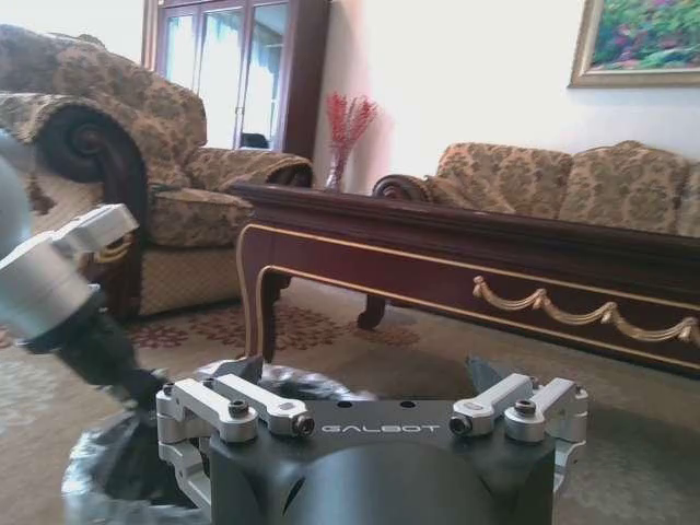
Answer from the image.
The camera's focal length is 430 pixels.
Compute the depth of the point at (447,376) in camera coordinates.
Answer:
1337 millimeters, roughly.
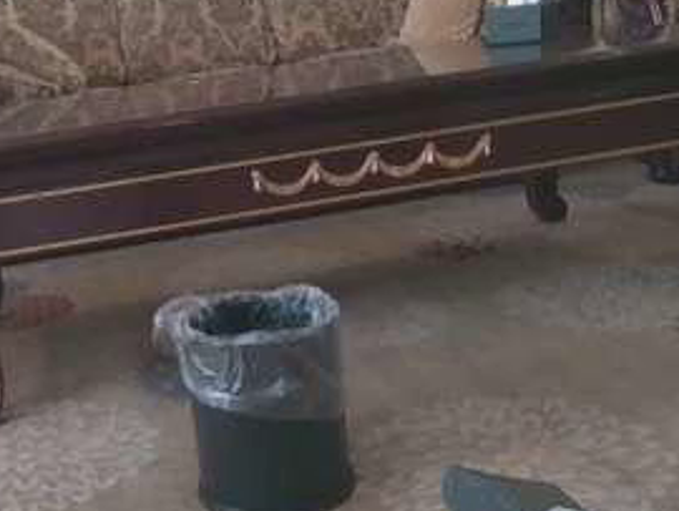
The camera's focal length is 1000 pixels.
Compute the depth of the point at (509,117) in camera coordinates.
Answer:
1901 millimeters, roughly.
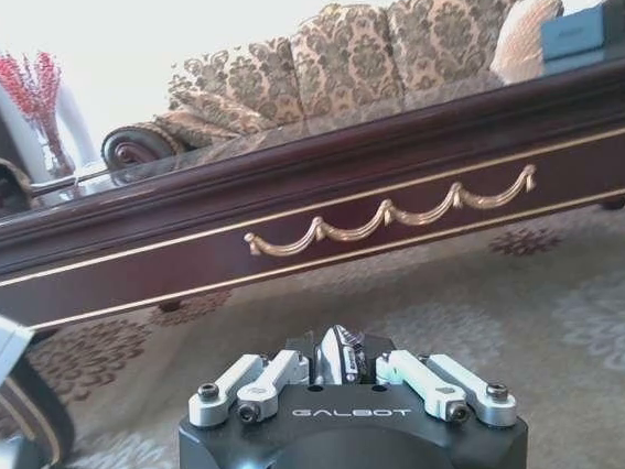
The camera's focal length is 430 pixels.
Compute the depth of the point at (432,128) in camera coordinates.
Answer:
614 millimeters, roughly.
